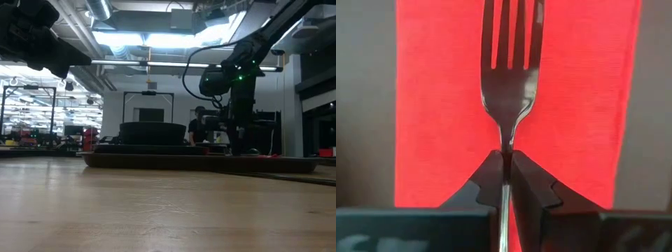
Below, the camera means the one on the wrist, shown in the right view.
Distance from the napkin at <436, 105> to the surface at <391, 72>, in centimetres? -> 3.6
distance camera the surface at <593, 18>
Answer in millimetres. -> 102
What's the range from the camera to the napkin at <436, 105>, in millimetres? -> 106
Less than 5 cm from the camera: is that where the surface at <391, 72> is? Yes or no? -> No.
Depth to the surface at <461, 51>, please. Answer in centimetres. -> 10.3
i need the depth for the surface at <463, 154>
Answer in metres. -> 0.110
